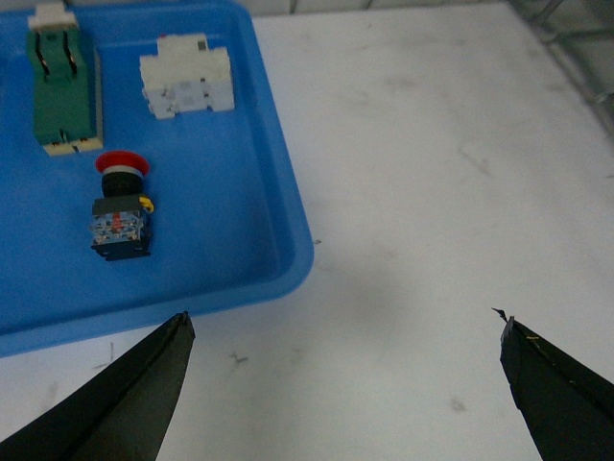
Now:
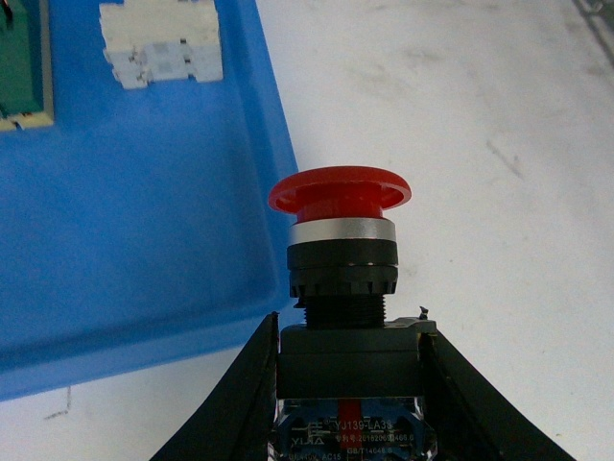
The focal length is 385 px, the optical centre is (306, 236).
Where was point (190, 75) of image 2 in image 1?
[208, 106]
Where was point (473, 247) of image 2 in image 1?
[447, 233]
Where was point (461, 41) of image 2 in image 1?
[434, 69]
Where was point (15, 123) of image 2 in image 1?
[75, 147]
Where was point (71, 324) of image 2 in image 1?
[115, 296]
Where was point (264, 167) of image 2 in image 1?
[267, 172]
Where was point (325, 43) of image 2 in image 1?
[318, 77]
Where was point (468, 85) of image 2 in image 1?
[441, 104]
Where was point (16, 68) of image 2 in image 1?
[78, 106]
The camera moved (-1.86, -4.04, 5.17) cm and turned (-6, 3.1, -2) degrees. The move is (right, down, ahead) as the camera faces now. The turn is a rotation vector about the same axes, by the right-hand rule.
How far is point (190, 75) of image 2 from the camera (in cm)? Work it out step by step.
Match in image 1: (208, 106)
Lens distortion: small
Without the rotation = (208, 106) rotated by (6, -3.1, 2) degrees = (186, 53)
Disparity in y = 53 − 75 = -22 px
Pixels from centre = 53 − 236 = -183 px
Depth = (focal length × move down − pixels from centre × move ahead) ÷ disparity = (385 × (-4.04) − (-183) × 5.17) ÷ (-22) = (-1555.4 − (-946.11)) ÷ (-22) = -609.29 ÷ (-22) = 27.7 cm
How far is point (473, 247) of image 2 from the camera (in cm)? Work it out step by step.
Match in image 1: (447, 233)
Lens distortion: small
Without the rotation = (447, 233) rotated by (6, -3.1, 2) degrees = (425, 197)
Disparity in y = 197 − 247 = -50 px
Pixels from centre = 197 − 236 = -39 px
Depth = (focal length × move down − pixels from centre × move ahead) ÷ disparity = (385 × (-4.04) − (-39) × 5.17) ÷ (-50) = (-1555.4 − (-201.63)) ÷ (-50) = -1353.77 ÷ (-50) = 27.1 cm
